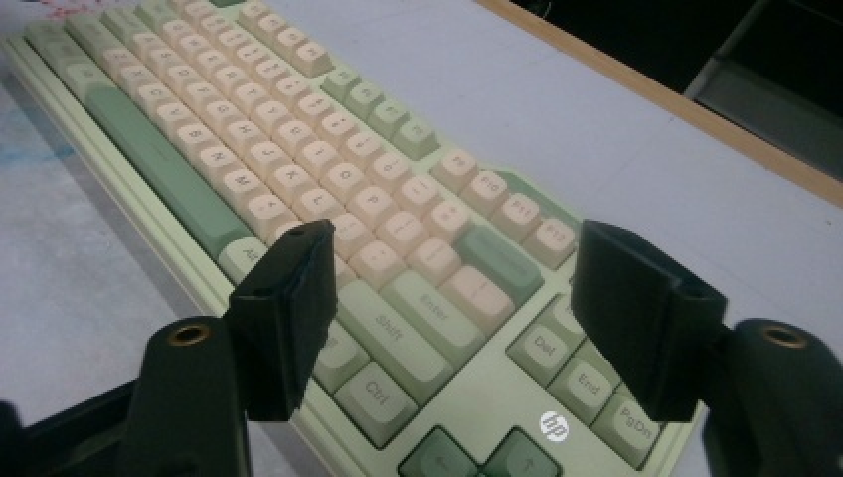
To grasp the Ctrl key located at (376, 402), the gripper must open about two centimetres.
Of the green key located at (187, 195) and the Ctrl key located at (376, 402), the one farther from the camera is the green key.
